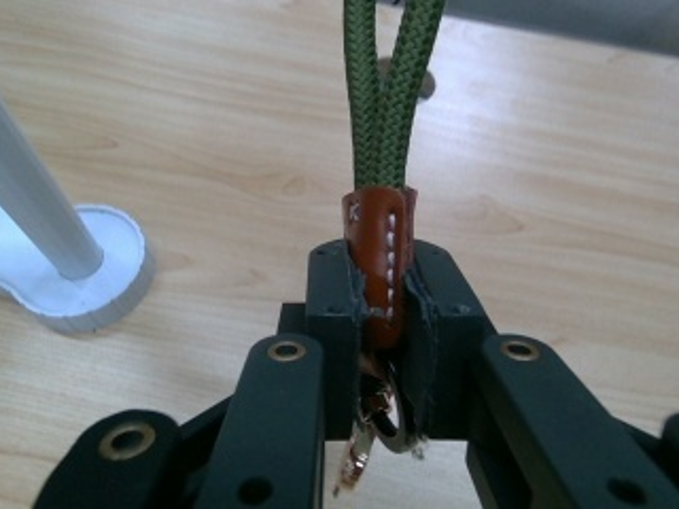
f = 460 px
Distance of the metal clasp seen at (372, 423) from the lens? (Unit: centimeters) 9.0
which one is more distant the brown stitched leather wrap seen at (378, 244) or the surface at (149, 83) surface at (149, 83)
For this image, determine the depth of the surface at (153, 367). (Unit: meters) 0.197
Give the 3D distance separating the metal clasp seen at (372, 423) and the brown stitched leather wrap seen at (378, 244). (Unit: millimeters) 35
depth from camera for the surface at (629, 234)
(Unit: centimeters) 25.0
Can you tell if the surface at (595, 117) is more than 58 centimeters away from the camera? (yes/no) no
